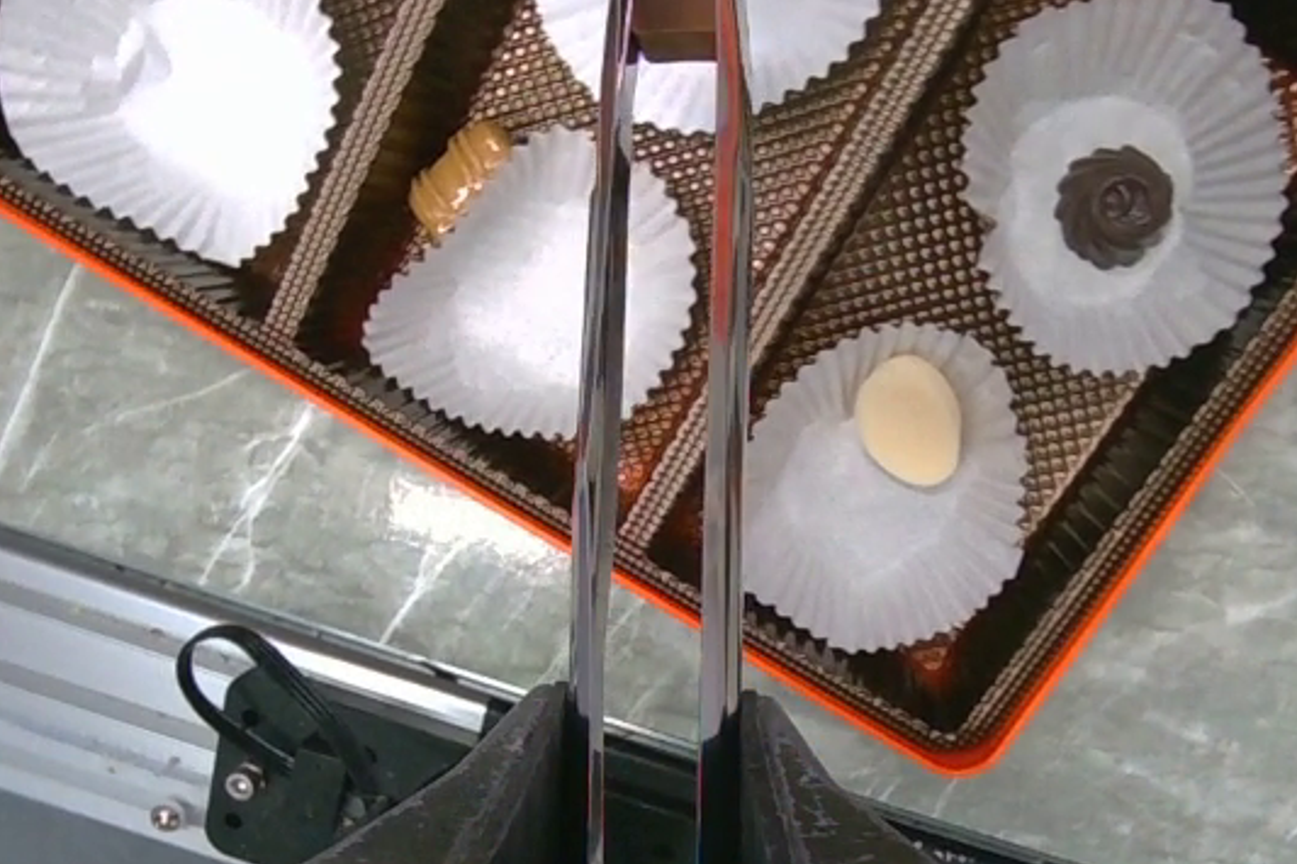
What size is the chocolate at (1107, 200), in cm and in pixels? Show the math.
True size ~ 2.8 cm
Edges: (1071, 164), (1152, 245)
Size in the image = sqrt((1152 - 1071)**2 + (245 - 164)**2) = 115 px
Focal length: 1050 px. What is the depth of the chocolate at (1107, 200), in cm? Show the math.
Distance from the camera = focal length * true size / size in the image = 1050 * 2.8 / 115 = 25.6 cm
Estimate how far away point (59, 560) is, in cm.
34.3
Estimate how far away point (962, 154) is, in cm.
26.2
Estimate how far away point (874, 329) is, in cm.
28.0
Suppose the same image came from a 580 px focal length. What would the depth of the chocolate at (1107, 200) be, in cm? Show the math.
Distance from the camera = focal length * true size / size in the image = 580 * 2.8 / 115 = 14.1 cm
